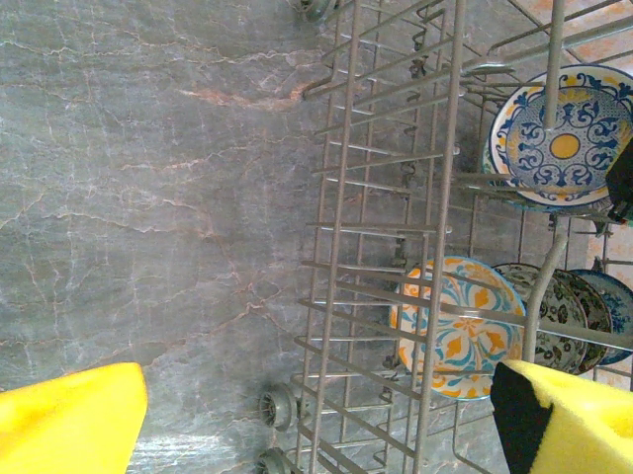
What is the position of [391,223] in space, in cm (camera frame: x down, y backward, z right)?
(-1.5, -39.9, 8.1)

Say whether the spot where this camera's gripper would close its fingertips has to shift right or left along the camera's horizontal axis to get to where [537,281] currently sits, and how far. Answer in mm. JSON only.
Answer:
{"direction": "right", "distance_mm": 94}

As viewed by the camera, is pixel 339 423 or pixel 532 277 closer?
pixel 339 423

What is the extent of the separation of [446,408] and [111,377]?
1.513 feet

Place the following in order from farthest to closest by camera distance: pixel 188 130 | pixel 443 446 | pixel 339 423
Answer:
pixel 443 446, pixel 339 423, pixel 188 130

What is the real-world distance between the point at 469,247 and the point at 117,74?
40.5cm

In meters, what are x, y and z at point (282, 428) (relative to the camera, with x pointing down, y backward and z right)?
(0.147, -0.299, -0.023)

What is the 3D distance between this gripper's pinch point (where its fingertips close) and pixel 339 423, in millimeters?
308

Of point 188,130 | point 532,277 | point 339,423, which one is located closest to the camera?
point 188,130

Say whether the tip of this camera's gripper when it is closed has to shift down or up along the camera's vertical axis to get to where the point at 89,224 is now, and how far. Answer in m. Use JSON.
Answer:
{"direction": "up", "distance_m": 0.043}

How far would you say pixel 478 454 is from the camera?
1.658 ft

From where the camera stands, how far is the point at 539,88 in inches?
14.63

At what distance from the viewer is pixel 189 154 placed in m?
0.28

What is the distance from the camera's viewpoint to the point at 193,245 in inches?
11.10

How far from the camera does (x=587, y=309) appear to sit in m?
0.39

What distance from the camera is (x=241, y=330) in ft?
1.00

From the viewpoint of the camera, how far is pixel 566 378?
3.11 inches

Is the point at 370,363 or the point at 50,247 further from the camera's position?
the point at 370,363

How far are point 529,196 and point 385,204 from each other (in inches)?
5.50

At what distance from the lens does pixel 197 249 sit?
28.4 centimetres

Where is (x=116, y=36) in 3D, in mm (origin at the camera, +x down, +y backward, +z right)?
(-131, -249, -126)

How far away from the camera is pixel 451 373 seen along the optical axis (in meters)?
0.34

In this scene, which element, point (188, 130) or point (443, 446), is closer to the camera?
point (188, 130)

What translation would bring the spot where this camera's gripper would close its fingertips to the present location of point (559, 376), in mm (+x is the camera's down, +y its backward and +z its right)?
(-6, 13, 50)

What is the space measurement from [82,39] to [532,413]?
0.960 feet

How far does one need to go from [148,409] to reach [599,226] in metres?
0.60

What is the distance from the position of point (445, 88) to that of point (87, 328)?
0.43 m
